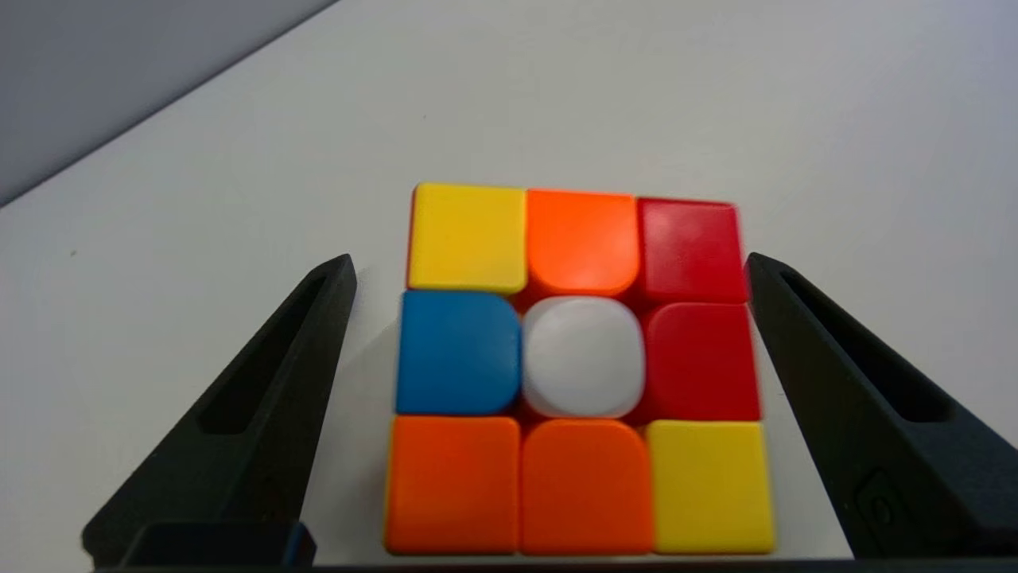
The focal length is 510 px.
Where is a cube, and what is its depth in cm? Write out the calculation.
Position in the image: (454, 454)
Opposite edges: (388, 484), (517, 486)
Size in the image = √((517 − 388)² + (486 − 484)²) = 129 px
Real size ≈ 1.9 cm
Distance from the camera = focal length × real size / size in the image = 510 × 1.9 / 129 = 7.5 cm
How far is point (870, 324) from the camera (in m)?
0.15
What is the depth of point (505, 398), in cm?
8.0
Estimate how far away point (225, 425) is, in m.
0.08
